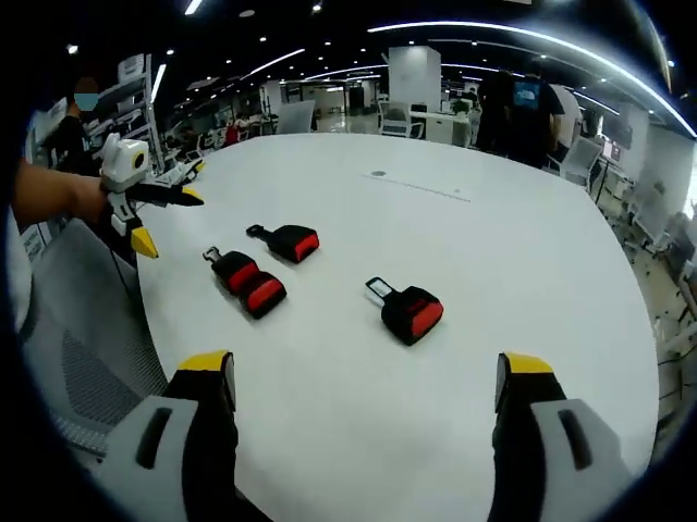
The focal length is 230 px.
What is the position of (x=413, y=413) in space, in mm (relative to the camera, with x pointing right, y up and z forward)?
(47, -127, 157)

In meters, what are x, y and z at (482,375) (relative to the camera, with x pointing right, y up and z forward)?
(0.119, -0.109, 0.175)

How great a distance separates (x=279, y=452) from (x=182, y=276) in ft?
1.042

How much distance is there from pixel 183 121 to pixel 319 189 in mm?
6714

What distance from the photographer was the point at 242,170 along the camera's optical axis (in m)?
0.819

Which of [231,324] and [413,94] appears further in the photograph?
[413,94]

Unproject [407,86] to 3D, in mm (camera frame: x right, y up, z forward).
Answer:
(1239, 4165, 4298)

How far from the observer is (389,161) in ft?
2.417

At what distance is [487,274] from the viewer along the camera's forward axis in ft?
0.931

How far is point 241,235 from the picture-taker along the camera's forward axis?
0.397 meters

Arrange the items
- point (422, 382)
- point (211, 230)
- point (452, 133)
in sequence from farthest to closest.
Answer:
1. point (452, 133)
2. point (211, 230)
3. point (422, 382)

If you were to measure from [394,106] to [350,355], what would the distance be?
3343 mm

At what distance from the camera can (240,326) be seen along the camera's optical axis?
23.5 centimetres

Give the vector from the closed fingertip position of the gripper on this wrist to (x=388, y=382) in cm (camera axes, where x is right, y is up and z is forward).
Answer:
(2.4, -4.6, 5.8)

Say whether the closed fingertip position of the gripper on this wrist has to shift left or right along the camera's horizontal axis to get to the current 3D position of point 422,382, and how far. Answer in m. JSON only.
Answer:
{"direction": "right", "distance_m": 0.055}

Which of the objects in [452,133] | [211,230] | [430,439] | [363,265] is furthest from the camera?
[452,133]

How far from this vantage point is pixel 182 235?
424mm

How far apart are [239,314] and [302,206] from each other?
29.3 centimetres

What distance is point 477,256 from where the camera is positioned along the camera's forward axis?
31.6cm

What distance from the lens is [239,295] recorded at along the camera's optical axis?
0.259 meters

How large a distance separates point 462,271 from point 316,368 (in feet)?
0.730

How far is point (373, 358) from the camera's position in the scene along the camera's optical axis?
0.667 feet

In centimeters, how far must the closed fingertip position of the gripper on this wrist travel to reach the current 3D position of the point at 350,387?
7.4

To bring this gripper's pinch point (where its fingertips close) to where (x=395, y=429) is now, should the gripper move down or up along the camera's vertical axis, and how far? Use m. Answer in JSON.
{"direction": "down", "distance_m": 0.073}

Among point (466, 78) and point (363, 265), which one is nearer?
point (363, 265)

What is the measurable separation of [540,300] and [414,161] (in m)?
0.650

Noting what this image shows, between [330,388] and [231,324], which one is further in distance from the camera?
[231,324]
